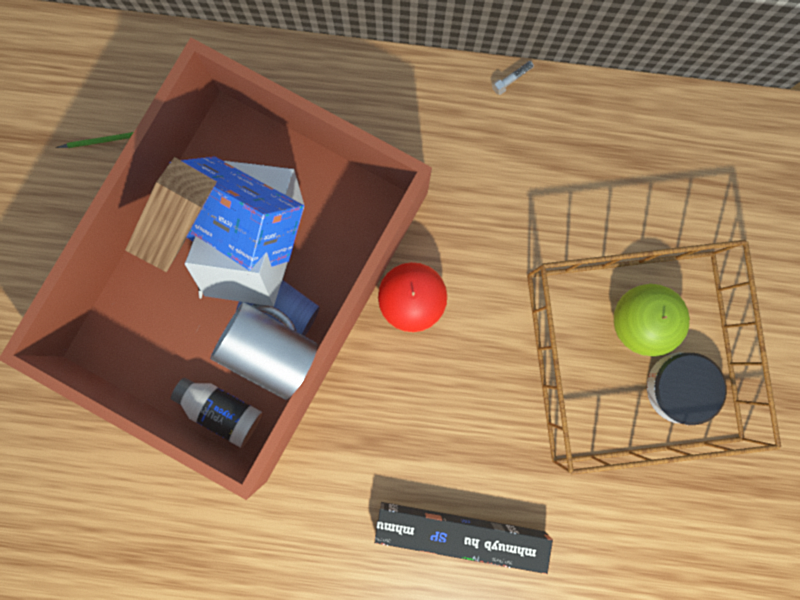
Relative to the camera, point (x=310, y=273) sits at a depth of 896 mm.
The real-world distance between the box at (x=245, y=216) and the bottle at (x=217, y=410) is approximately 237 mm.
The box at (x=245, y=216) sits 737 mm from the camera.
Measured from the camera, the block at (x=170, y=214) is 729 mm away.
Ranking the mug at (x=265, y=349) and point (x=570, y=2) by depth, the farther comes out as point (x=570, y=2).
The block at (x=170, y=214) and point (x=103, y=428) are 312 mm apart.
The depth of the bottle at (x=217, y=410) is 835 mm.
